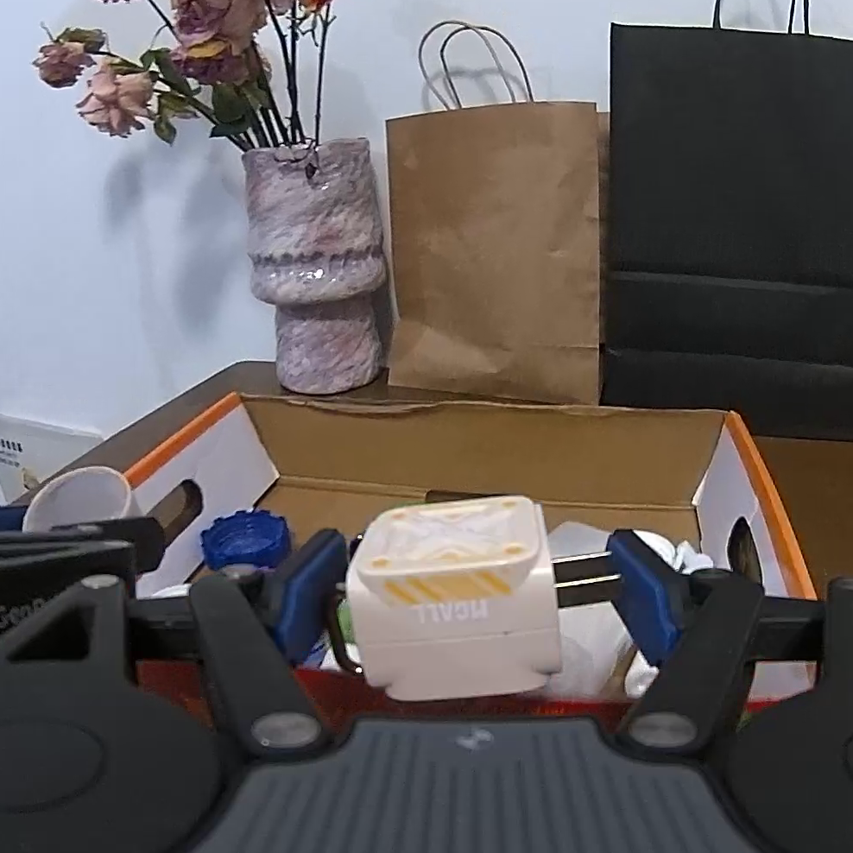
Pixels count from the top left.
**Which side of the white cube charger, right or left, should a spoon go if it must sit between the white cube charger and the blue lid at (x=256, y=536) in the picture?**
Left.

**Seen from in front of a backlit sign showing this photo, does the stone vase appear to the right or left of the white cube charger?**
Left.

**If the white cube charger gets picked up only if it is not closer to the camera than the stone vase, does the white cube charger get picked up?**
No.

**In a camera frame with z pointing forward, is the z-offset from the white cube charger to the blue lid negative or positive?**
Positive.

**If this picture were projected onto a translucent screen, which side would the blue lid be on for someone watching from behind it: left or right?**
Right.

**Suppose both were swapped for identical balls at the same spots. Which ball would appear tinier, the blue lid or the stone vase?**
The stone vase.

